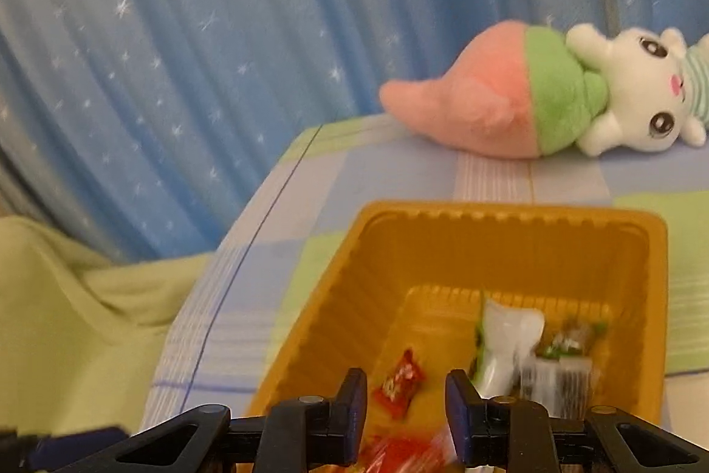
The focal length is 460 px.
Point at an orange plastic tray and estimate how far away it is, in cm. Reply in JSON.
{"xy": [407, 276], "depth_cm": 34.7}
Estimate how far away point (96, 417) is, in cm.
84.2
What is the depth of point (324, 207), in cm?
48.4
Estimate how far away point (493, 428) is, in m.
0.095
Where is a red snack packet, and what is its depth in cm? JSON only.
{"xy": [401, 383], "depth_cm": 28.1}
